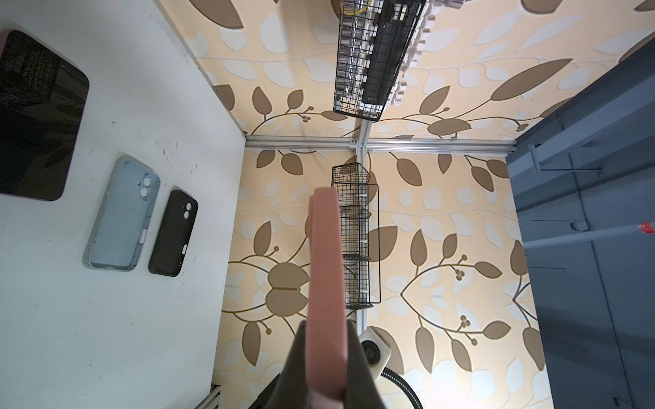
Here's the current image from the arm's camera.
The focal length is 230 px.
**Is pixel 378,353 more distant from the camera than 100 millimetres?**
Yes.

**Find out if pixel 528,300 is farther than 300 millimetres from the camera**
Yes.

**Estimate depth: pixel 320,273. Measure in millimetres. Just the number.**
72

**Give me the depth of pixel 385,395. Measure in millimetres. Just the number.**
641

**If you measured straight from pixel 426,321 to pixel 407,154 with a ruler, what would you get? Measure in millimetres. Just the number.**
519

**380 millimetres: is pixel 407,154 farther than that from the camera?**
Yes.

